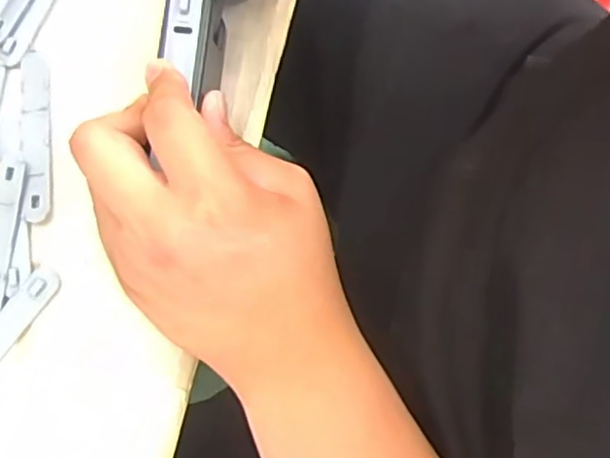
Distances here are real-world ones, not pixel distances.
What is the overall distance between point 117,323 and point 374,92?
27.7 cm

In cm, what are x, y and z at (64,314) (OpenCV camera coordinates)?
(-11.8, 4.2, 31.5)

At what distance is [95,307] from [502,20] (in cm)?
35.5

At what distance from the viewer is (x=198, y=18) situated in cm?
29.6

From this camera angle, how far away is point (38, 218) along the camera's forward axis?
1.058ft

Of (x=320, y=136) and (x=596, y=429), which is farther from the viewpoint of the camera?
(x=320, y=136)

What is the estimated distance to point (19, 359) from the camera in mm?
314

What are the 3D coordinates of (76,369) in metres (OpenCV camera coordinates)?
(-0.111, 0.068, 0.313)

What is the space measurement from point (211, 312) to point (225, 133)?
0.085m

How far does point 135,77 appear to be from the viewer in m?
0.345

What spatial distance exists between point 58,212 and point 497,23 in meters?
0.341

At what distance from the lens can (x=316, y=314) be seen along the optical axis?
267 mm

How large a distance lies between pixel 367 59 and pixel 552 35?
13.5 cm

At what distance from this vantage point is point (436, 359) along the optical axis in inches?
12.38

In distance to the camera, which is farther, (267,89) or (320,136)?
(320,136)

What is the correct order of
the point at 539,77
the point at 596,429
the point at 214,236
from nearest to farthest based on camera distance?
the point at 596,429 → the point at 214,236 → the point at 539,77

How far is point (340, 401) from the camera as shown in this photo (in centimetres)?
26.3

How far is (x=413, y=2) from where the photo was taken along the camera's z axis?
0.497 metres

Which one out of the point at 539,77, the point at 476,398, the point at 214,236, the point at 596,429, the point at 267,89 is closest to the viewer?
the point at 596,429

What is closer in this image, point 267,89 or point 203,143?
point 203,143

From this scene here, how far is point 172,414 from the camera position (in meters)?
0.304

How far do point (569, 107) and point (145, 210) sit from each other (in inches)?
8.60

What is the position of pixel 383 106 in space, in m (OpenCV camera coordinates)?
(0.060, -0.094, 0.494)
